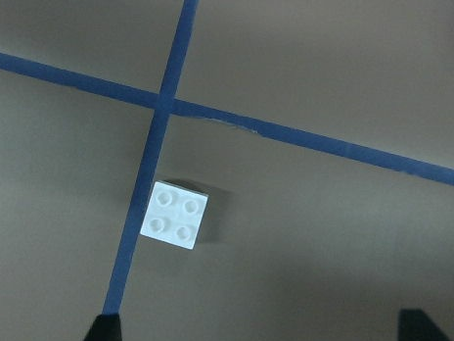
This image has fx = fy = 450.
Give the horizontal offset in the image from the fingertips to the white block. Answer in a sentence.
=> For the fingers to line up with the white block, the hand should shift 40 millimeters to the left.
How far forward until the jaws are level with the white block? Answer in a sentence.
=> Ignoring sideways offset, the white block is ahead of the fingertips along the approach axis by 98 millimeters.
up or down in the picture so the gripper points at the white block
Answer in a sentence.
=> Per the wrist feed, pointing the jaws at the white block needs a move up.
